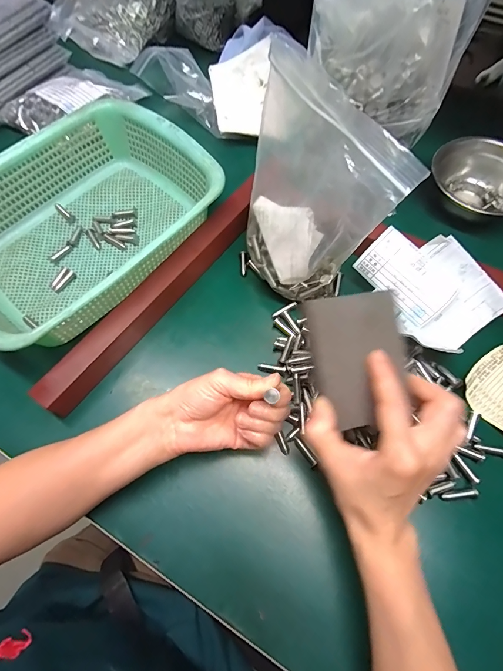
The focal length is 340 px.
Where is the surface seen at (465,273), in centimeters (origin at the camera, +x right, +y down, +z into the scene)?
(22.8, -6.6, 36.5)

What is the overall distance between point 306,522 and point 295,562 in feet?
0.104

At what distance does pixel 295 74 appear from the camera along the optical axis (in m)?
0.248

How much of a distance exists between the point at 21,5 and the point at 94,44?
0.131 meters

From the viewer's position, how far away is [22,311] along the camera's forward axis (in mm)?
384

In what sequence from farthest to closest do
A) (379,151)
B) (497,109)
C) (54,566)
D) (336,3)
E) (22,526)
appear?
(497,109) > (54,566) > (336,3) > (22,526) > (379,151)

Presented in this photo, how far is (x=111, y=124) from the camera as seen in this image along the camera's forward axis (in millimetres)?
427

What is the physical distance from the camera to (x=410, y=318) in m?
0.371

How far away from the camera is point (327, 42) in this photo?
0.321m

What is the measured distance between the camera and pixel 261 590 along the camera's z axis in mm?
281

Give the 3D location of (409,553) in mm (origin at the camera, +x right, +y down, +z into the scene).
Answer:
(110, 153, 239)

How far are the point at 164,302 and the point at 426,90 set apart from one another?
1.116 ft

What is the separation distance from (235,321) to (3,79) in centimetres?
50.1

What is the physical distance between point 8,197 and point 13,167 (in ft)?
0.120

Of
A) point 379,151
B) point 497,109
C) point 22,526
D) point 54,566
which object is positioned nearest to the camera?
point 379,151

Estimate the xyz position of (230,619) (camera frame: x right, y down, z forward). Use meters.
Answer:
(-0.017, 0.228, 0.274)

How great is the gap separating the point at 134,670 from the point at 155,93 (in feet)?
2.263

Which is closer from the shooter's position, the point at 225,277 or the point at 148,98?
the point at 225,277

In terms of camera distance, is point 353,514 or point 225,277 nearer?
point 353,514

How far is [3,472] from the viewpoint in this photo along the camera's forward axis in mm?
281

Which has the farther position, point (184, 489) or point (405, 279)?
point (405, 279)

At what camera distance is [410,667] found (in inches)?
8.34

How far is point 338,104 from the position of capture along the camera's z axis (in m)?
0.230
